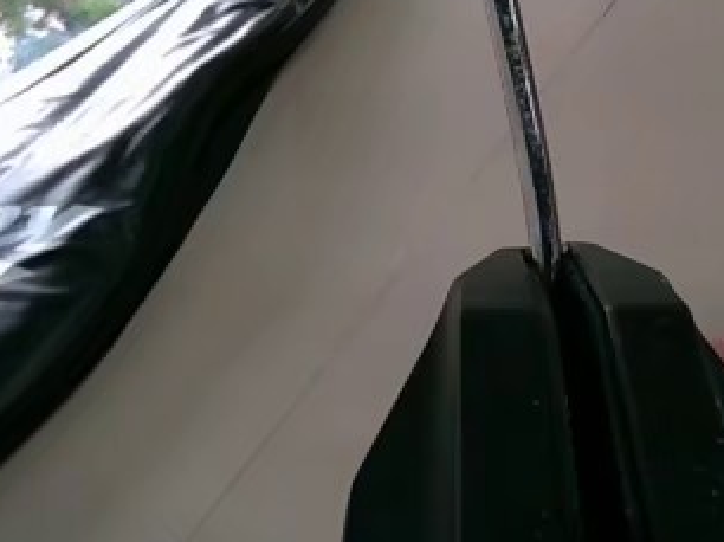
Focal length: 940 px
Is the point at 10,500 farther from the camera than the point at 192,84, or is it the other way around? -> The point at 192,84 is further away.
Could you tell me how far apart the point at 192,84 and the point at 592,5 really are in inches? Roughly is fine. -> Straight line: 9 in.
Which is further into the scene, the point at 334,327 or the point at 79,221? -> The point at 79,221 is further.
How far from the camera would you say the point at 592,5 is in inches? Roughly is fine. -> Maybe 21 in.
